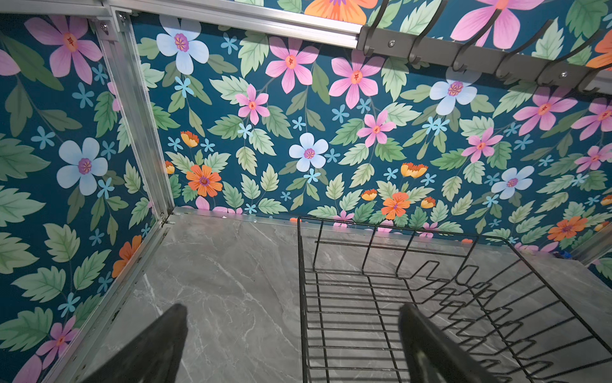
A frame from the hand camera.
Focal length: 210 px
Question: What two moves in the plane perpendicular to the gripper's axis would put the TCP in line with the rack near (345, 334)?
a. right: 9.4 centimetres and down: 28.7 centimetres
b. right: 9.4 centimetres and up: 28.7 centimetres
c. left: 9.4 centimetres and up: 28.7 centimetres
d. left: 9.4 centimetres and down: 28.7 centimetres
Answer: a.

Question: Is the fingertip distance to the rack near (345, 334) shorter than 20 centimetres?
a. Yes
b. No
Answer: b.

